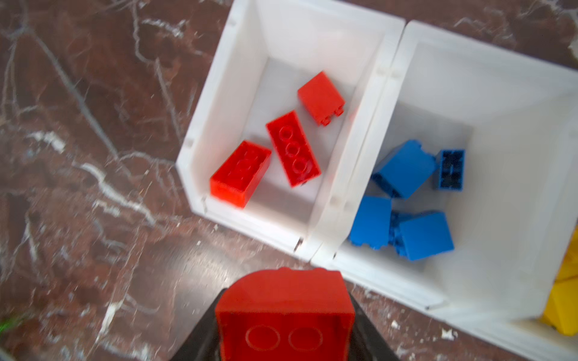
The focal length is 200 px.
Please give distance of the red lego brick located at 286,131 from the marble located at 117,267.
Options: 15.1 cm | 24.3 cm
24.3 cm
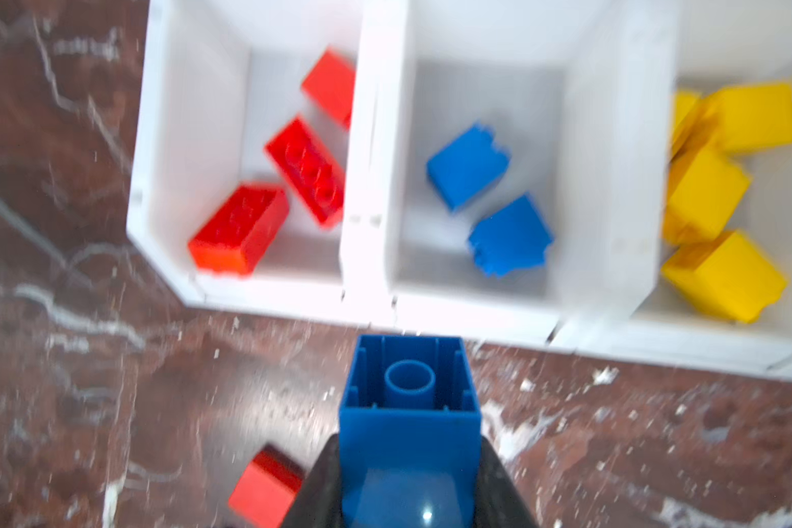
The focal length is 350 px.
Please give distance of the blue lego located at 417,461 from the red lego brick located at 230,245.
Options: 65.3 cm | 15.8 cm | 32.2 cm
15.8 cm
